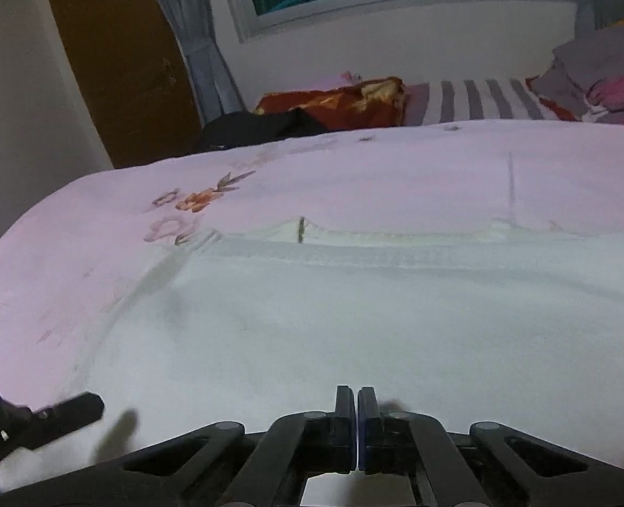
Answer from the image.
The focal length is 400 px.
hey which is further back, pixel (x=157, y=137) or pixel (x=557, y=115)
pixel (x=157, y=137)
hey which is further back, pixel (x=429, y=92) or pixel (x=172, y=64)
pixel (x=172, y=64)
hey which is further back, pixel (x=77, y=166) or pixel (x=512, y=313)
pixel (x=77, y=166)
